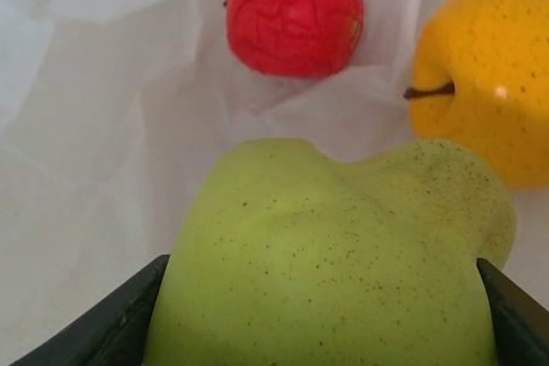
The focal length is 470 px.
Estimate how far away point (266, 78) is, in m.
0.25
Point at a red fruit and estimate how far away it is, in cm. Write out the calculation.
Location: (294, 16)
Opposite edges: (226, 16), (363, 16)
Span in pixels = 363 - 226 = 137 px
Actual span ≈ 6.3 cm
Depth = focal length · actual span / span in pixels = 470 · 6.3 / 137 = 21.6 cm
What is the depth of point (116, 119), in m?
0.27
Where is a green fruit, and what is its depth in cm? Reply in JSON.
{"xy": [318, 284], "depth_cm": 7.6}
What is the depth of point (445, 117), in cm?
17.5
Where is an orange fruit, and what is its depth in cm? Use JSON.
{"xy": [528, 73], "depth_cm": 15.5}
